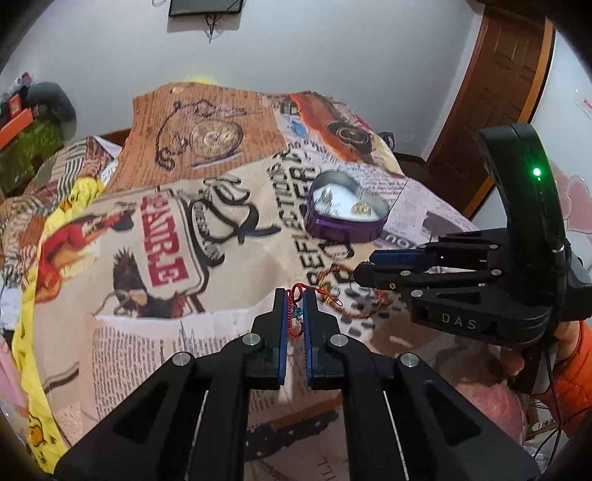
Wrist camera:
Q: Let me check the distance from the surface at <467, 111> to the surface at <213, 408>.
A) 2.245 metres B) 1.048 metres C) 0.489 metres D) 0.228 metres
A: A) 2.245 metres
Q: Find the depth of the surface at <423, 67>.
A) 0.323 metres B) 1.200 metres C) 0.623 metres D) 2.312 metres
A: B) 1.200 metres
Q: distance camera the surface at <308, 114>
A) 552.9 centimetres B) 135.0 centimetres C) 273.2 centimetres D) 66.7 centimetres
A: D) 66.7 centimetres
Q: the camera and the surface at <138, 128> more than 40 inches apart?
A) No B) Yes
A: A) No
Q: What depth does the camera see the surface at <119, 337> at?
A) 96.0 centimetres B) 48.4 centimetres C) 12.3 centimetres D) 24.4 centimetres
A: C) 12.3 centimetres
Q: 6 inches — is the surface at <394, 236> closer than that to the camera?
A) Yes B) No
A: B) No
